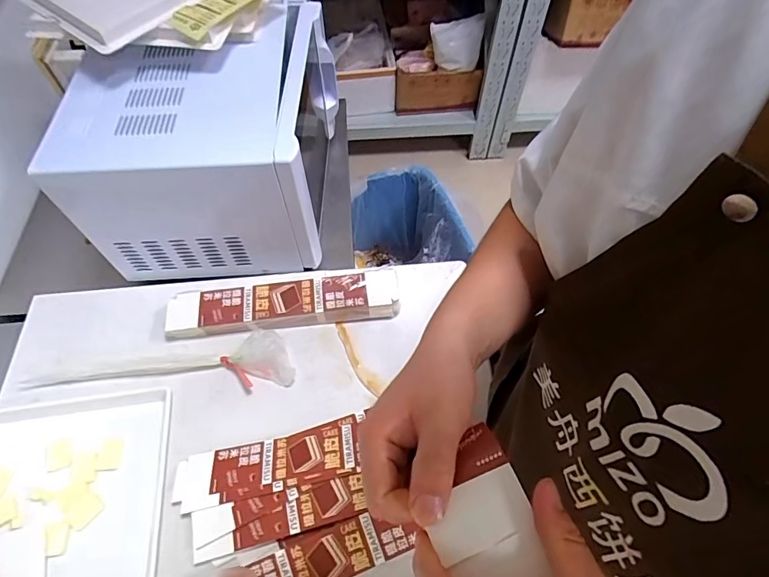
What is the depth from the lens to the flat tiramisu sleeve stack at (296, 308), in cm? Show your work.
Edges: (165, 314), (397, 290)
Physical span parallel to the image plane ≈ 36.0 cm
Apparent span = √((397 - 165)² + (314 - 290)²) = 233 px
Focal length ≈ 450 px
Depth = focal length × physical span / apparent span = 450 × 36.0 / 233 = 69.5 cm
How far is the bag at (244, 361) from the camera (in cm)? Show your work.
Edges: (24, 387), (285, 342)
Physical span parallel to the image plane ≈ 37.9 cm
Apparent span = √((285 - 24)² + (387 - 342)²) = 265 px
Depth = focal length × physical span / apparent span = 450 × 37.9 / 265 = 64.4 cm
